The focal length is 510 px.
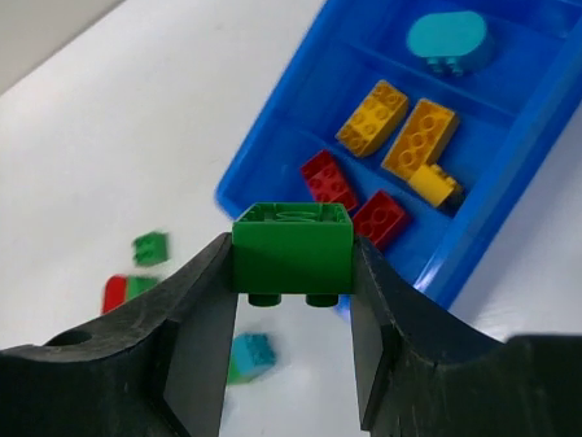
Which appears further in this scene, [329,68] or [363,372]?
[329,68]

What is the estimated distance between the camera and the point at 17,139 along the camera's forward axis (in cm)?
80.7

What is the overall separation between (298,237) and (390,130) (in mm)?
312

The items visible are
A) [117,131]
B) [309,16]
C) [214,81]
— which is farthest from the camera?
[117,131]

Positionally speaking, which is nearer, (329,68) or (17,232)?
(329,68)

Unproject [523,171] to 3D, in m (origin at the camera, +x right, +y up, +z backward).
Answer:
(0.162, 0.033, -0.346)

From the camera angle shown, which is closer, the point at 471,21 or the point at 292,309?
the point at 471,21

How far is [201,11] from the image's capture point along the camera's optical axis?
61.7 cm

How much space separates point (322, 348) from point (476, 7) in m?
0.315

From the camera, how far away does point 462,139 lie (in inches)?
15.72

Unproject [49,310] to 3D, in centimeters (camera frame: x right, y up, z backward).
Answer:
(-30.9, -11.7, -67.3)

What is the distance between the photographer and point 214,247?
0.435 ft

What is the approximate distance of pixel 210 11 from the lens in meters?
0.607

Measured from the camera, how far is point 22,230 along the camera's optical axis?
747mm

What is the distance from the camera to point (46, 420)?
0.052 metres

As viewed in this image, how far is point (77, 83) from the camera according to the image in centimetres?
74.4

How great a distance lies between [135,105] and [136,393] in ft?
2.085

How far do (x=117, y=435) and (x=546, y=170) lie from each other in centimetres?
37.0

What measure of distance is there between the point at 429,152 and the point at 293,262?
276 millimetres

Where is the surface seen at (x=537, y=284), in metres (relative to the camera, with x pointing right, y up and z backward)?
(0.175, -0.047, -0.356)

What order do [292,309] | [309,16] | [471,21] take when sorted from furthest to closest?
1. [309,16]
2. [292,309]
3. [471,21]

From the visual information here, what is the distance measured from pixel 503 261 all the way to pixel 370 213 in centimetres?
10.8

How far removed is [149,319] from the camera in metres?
0.087
